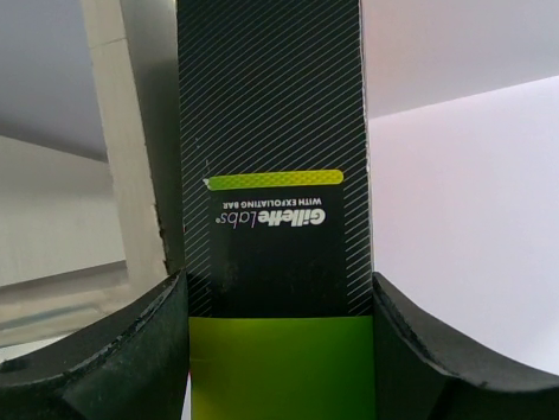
Who is nearer to the camera, the surface at column 1, row 342 or the surface at column 365, row 312?
the surface at column 365, row 312

Who is nearer to the camera, the surface at column 43, row 87 or the surface at column 113, row 356?
the surface at column 113, row 356

Who is nearer to the camera, the surface at column 417, row 339 or the surface at column 516, row 214?
the surface at column 417, row 339

Need depth of the surface at column 506, row 4 from the camera. A rough figure will do.
45 cm

I'd like to know the distance between the surface at column 506, row 4 and the surface at column 417, row 339. A rough figure will do.
47 cm

Now find how far the surface at column 516, row 214 is from the surface at column 113, row 356. A rough figure will do.
74 cm

If I drew a straight line from the surface at column 1, row 342 to the surface at column 365, row 312, how long would it be? A rough figure will do.
15 cm

